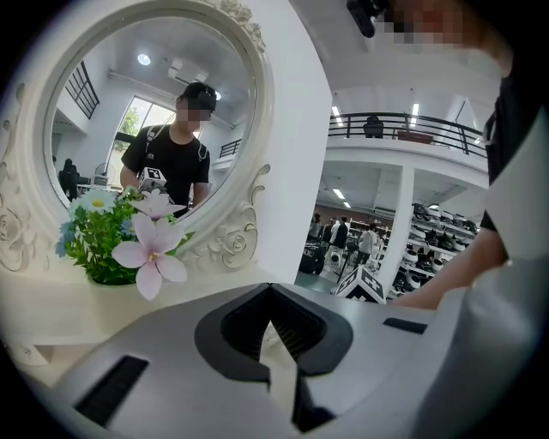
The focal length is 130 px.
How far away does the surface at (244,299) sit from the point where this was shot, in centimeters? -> Maybe 7.4 cm.
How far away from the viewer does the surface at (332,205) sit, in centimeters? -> Roughly 445.7 cm from the viewpoint.
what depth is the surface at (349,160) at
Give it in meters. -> Roughly 2.226 m.
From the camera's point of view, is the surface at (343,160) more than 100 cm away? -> Yes
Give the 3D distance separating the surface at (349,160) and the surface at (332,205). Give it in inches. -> About 94.9 in.
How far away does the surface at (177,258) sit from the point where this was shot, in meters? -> Approximately 0.226 m.
